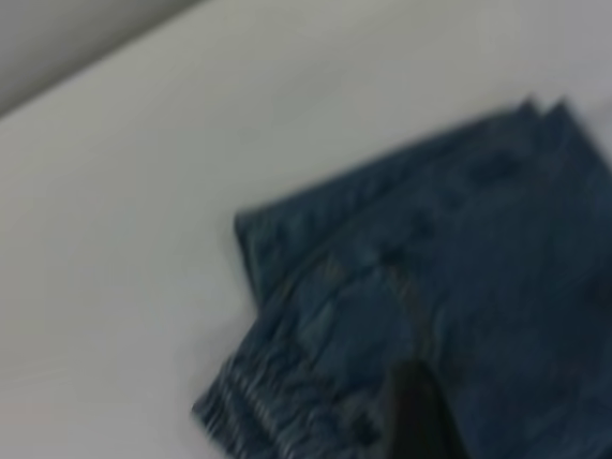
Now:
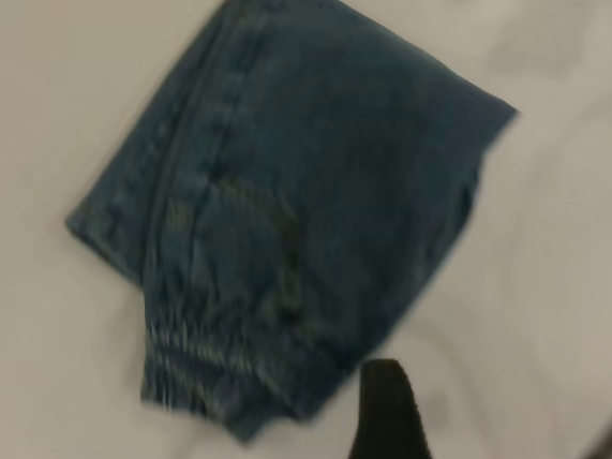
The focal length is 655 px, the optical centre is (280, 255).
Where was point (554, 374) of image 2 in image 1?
out of view
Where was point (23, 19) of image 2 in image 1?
[227, 32]
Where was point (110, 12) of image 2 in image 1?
[312, 45]
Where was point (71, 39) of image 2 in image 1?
[266, 61]
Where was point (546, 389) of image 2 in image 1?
out of view
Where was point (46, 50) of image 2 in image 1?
[239, 67]
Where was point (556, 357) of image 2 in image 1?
out of view
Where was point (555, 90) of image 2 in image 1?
out of view
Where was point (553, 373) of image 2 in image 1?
out of view
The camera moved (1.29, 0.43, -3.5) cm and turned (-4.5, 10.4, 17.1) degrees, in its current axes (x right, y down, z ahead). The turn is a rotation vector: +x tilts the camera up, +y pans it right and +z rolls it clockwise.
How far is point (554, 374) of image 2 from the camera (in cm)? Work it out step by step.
Match in image 1: out of view, so can't triangulate
Depth ≈ 40.3 cm
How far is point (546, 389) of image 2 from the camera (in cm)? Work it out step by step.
Match in image 1: out of view, so can't triangulate
Depth ≈ 40.2 cm
